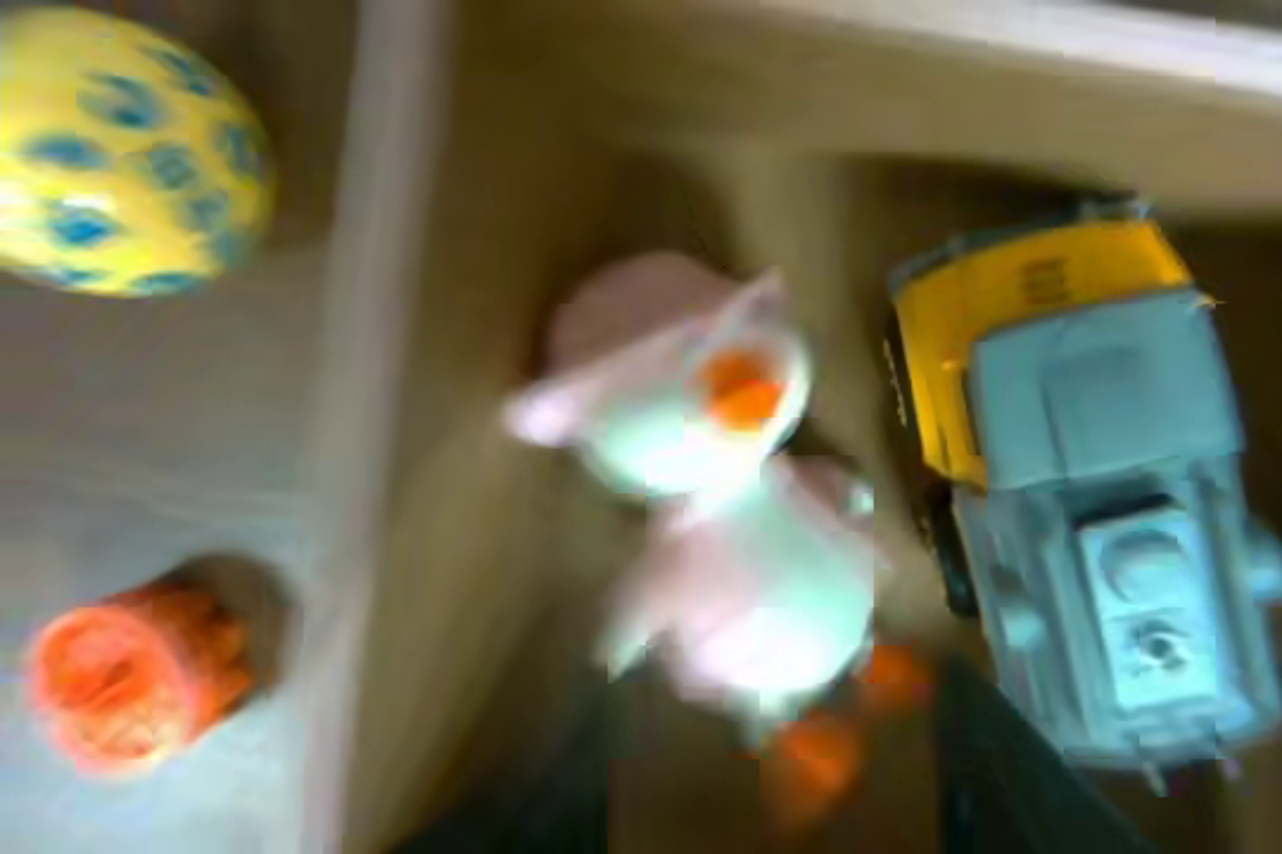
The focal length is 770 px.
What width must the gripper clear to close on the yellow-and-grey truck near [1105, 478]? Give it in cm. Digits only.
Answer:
6.3
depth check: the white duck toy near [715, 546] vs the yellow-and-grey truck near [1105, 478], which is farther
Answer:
white duck toy
